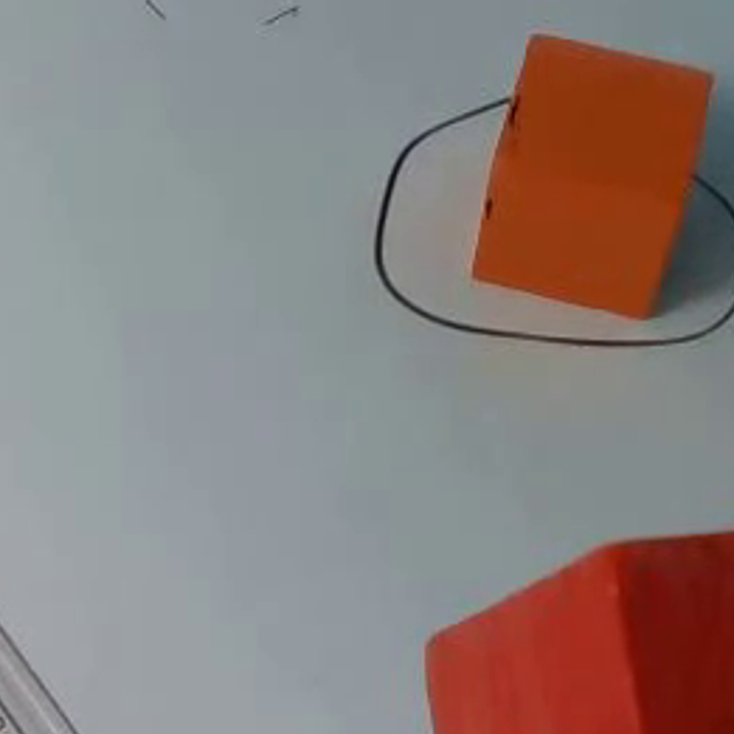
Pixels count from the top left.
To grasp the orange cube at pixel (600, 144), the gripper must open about 50 mm.
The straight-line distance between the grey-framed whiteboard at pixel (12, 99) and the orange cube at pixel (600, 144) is 183 mm.
